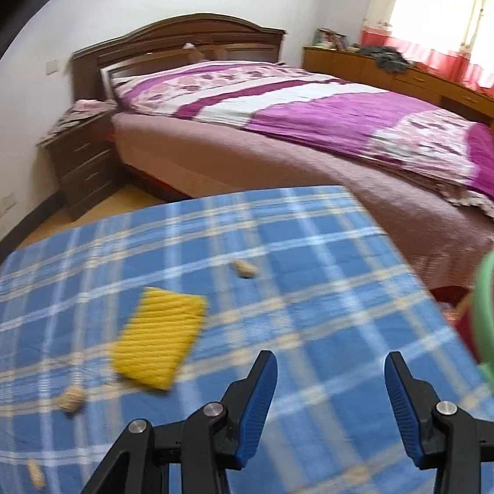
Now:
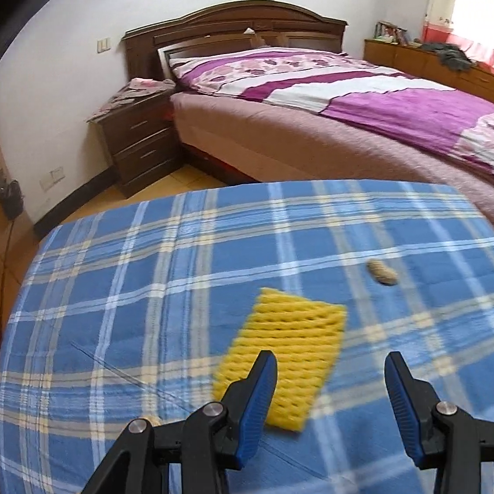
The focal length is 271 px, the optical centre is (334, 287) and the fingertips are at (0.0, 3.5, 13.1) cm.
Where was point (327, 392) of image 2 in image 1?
[191, 362]
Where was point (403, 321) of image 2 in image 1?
[256, 306]
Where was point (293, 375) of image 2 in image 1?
[161, 347]
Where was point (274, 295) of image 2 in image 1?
[153, 291]
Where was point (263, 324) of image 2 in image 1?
[144, 313]
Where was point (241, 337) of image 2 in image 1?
[129, 324]
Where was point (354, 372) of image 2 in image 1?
[211, 347]
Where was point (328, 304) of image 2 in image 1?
[192, 295]
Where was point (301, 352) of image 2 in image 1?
[167, 331]
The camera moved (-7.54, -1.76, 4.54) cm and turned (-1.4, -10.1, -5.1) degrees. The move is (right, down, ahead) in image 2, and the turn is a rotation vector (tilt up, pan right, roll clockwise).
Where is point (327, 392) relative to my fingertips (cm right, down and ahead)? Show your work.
Match in image 1: (191, 362)
Lens distortion: too large to triangulate
Depth ≈ 14.9 cm
Right of the camera ≈ -0.4 cm
Down from the camera ≈ 6.0 cm
Offset = (right, down, depth) − fingertips = (-0.4, 6.0, 14.9) − (0.0, 3.5, 13.1) = (-0.4, 2.5, 1.8) cm
Is that point where the fingertips would close? no
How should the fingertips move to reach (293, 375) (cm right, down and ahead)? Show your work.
Match in image 1: (161, 347)
Lens distortion: too large to triangulate
Depth ≈ 14.0 cm
Right of the camera ≈ -2.2 cm
Down from the camera ≈ 4.7 cm
Offset = (right, down, depth) − fingertips = (-2.2, 4.7, 14.0) − (0.0, 3.5, 13.1) = (-2.2, 1.2, 0.9) cm
Is that point where the fingertips would close? maybe
